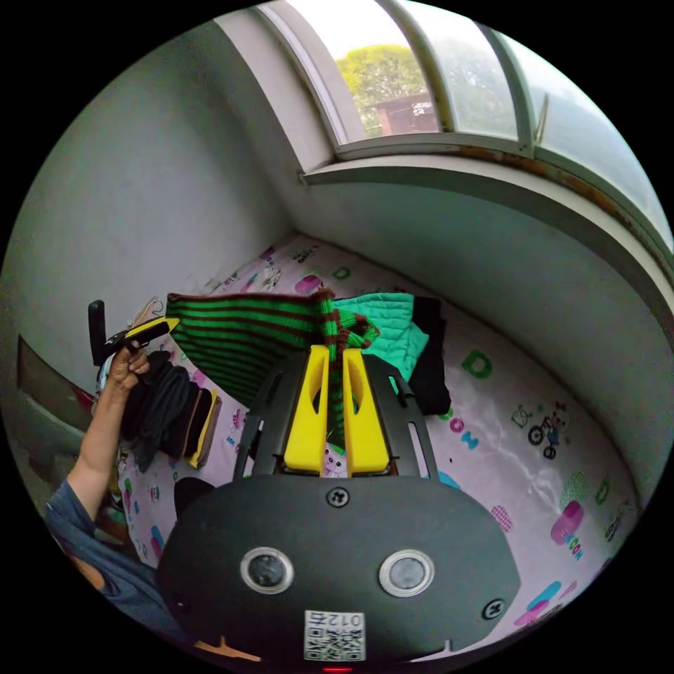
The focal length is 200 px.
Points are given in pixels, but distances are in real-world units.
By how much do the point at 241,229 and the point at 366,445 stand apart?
1.406m

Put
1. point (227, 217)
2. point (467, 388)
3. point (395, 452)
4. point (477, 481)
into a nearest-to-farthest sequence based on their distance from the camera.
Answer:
point (395, 452)
point (477, 481)
point (467, 388)
point (227, 217)

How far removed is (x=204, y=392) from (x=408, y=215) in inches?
34.23

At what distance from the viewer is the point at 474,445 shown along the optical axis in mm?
362

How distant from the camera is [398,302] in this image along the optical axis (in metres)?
0.466

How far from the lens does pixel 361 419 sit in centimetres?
7.4

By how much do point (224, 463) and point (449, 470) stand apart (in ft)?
2.218

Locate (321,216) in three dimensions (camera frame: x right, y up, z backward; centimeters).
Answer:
(-8.3, 62.0, -84.8)

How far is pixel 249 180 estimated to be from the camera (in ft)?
2.862

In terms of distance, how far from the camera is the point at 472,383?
0.439 metres

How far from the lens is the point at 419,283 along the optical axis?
0.667 m

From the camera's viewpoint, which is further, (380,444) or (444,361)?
(444,361)

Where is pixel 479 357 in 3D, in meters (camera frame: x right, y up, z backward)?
(0.390, -0.039, -0.463)

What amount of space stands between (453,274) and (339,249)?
626 mm

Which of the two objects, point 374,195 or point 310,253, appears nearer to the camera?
point 374,195

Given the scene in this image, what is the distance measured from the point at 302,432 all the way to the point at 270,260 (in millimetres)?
1269

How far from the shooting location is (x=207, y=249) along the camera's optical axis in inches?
39.39

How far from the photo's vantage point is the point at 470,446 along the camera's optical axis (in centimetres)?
36.6

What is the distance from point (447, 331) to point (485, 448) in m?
0.341

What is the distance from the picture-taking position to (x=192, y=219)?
2.698ft

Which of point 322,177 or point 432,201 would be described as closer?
point 432,201

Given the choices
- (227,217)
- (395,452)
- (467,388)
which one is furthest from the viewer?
(227,217)

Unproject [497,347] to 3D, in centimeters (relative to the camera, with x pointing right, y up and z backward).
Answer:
(45.3, -1.2, -45.5)
